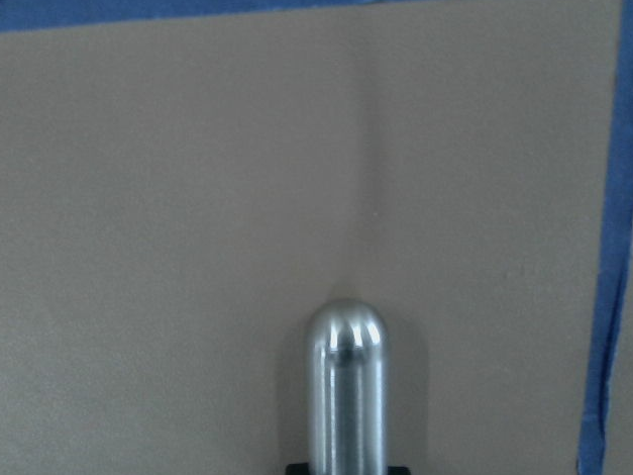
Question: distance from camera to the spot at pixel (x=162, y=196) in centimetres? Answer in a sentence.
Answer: Looking through the camera, the spot at pixel (x=162, y=196) is about 13.4 centimeters away.

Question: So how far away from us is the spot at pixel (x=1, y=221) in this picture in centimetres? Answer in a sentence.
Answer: The picture puts the spot at pixel (x=1, y=221) at a depth of 13.5 centimeters.

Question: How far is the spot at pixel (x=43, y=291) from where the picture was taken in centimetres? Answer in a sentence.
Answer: The spot at pixel (x=43, y=291) has a depth from the camera of 14.1 centimeters.

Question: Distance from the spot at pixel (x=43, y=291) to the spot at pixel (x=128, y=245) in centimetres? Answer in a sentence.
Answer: Taking depth into account, the spot at pixel (x=128, y=245) and the spot at pixel (x=43, y=291) are 3.1 centimeters apart.

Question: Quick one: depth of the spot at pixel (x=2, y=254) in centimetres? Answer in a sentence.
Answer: Measured from the camera, the spot at pixel (x=2, y=254) is 13.8 centimeters away.

